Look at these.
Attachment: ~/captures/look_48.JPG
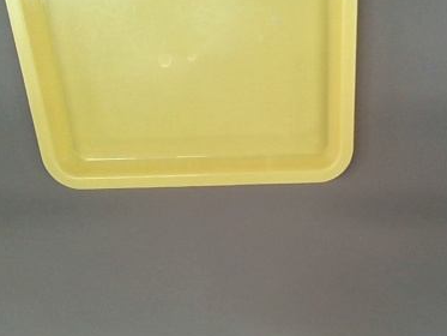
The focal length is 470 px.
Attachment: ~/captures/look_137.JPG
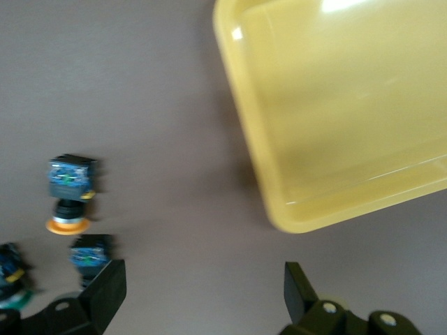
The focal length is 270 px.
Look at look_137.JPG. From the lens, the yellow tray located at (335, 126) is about 29.9 cm away.
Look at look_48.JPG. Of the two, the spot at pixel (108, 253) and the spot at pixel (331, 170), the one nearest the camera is the spot at pixel (331, 170).
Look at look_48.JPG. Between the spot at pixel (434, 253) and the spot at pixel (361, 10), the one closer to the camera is the spot at pixel (361, 10).
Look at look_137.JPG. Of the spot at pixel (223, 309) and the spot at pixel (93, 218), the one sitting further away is the spot at pixel (223, 309).
